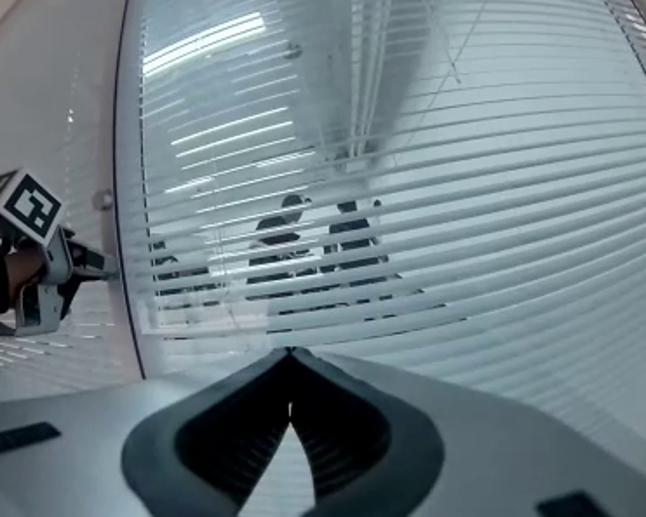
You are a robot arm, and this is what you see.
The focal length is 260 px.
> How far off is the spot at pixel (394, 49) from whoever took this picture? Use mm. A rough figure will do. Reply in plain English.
285 mm, roughly.
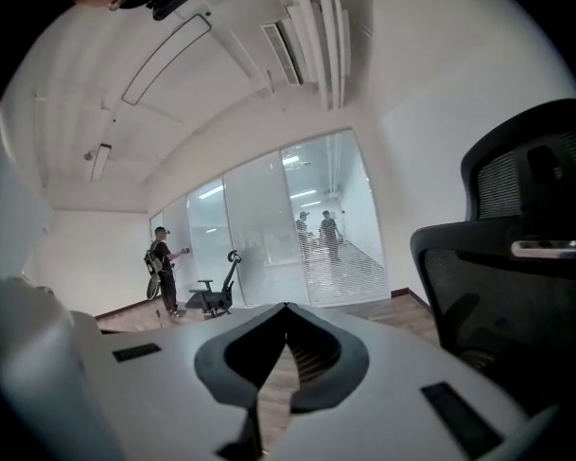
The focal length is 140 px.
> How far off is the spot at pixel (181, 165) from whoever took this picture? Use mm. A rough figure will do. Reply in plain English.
2711 mm, roughly.
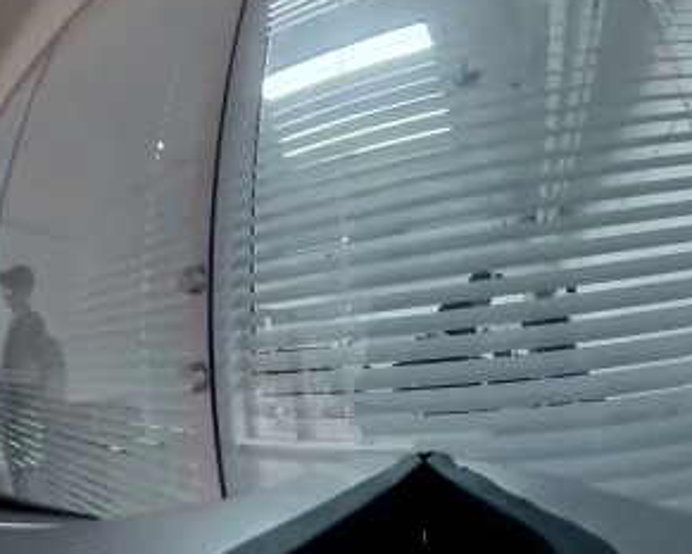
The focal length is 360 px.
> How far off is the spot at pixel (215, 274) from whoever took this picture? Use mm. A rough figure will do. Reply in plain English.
409 mm, roughly.
